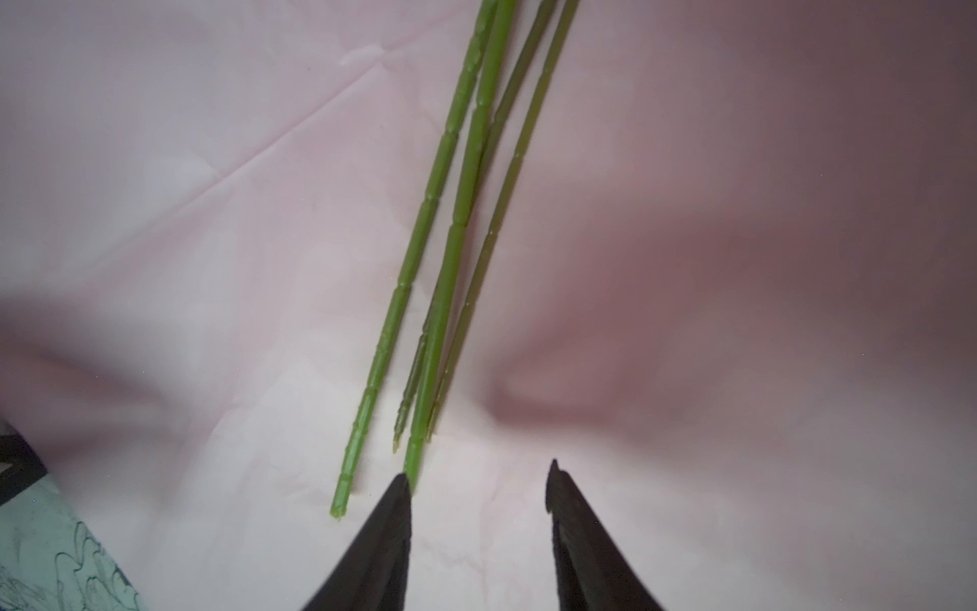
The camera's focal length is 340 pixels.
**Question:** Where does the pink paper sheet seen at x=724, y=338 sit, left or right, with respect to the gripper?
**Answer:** Right

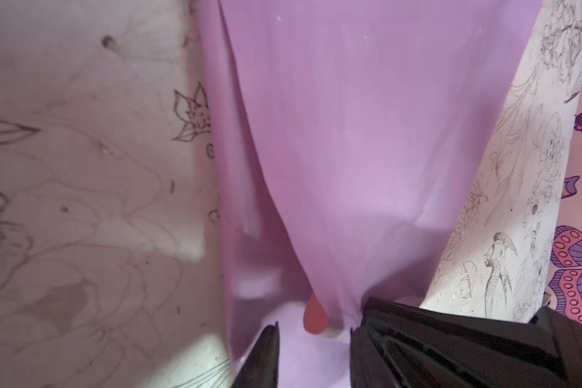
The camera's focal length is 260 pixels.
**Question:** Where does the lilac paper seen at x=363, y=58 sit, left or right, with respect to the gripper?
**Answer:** Right

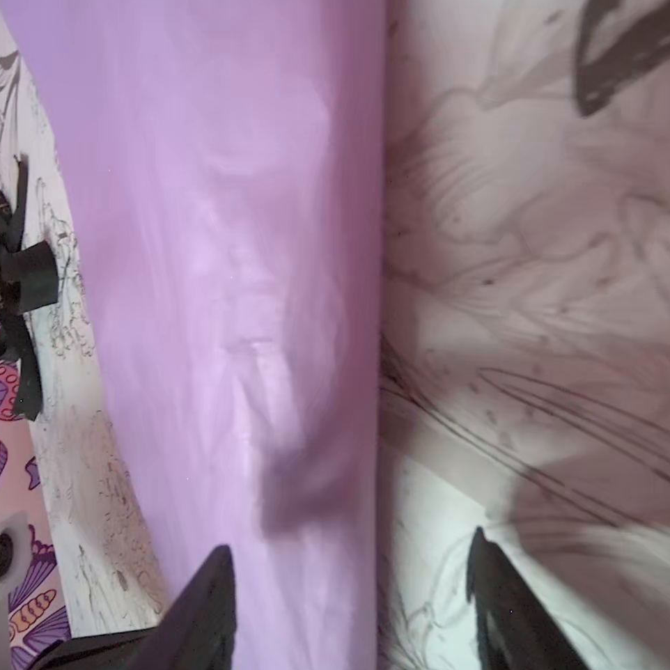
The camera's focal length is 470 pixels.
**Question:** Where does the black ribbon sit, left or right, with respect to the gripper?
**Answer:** Left

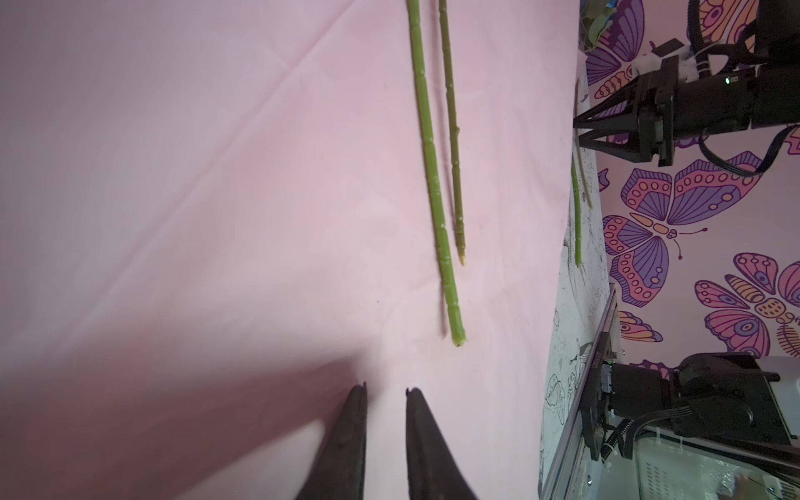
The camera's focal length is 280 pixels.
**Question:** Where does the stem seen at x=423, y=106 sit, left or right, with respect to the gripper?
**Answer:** Right

